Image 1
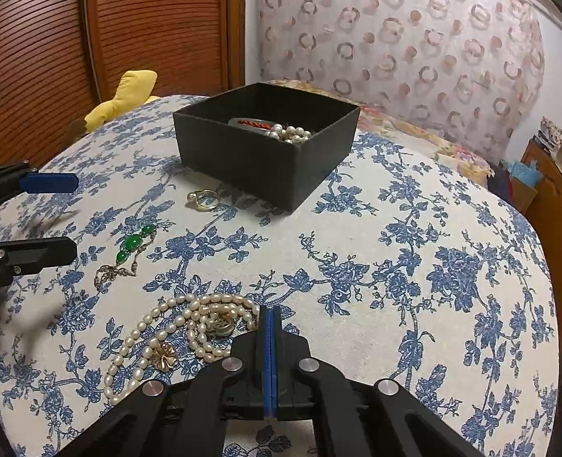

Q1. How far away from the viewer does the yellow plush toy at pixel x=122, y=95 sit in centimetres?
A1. 49.6 cm

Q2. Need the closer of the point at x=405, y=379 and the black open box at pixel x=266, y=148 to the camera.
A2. the point at x=405, y=379

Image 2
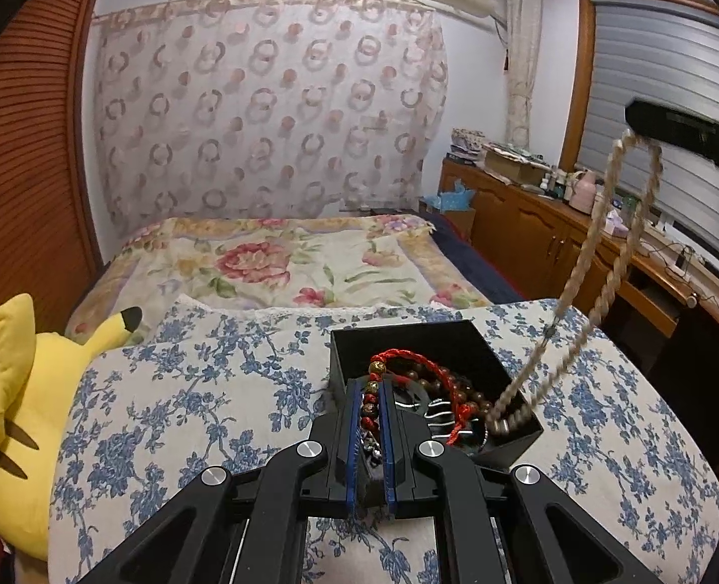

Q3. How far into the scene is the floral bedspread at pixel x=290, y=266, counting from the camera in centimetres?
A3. 99.7 cm

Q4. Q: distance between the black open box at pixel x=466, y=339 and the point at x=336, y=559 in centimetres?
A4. 21.1 cm

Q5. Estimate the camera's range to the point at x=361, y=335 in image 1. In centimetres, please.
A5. 12.6 cm

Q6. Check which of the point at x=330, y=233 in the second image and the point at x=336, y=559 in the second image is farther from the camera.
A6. the point at x=330, y=233 in the second image

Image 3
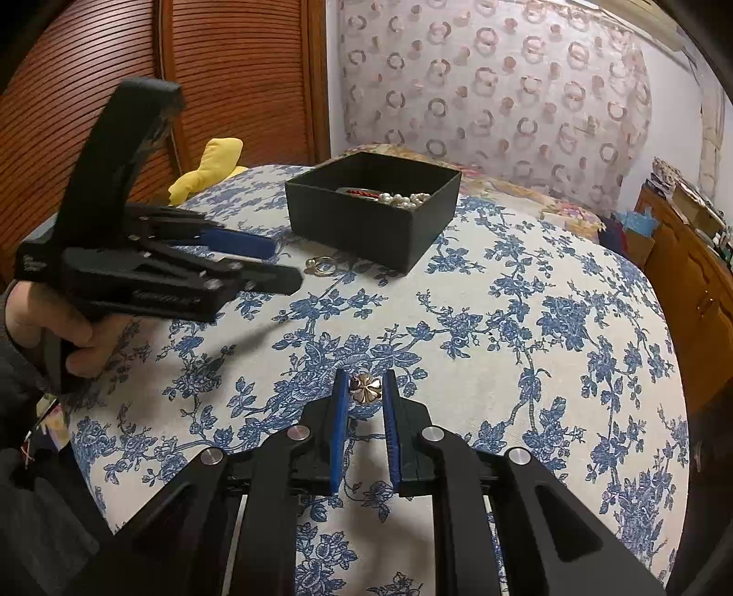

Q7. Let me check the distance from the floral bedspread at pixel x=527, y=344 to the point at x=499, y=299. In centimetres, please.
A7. 4.4 cm

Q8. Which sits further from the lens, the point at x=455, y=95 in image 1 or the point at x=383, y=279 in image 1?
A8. the point at x=455, y=95 in image 1

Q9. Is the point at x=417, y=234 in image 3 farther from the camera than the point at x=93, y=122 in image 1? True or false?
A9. false

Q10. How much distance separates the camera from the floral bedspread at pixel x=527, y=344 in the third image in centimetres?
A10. 17.3 cm

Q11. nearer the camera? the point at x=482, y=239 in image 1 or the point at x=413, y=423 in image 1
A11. the point at x=413, y=423 in image 1

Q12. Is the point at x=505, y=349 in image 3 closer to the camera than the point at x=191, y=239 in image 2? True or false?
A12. true

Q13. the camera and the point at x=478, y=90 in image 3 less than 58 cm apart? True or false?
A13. false

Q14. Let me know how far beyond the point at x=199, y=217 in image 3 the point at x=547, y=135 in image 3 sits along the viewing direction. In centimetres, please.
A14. 115.2 cm

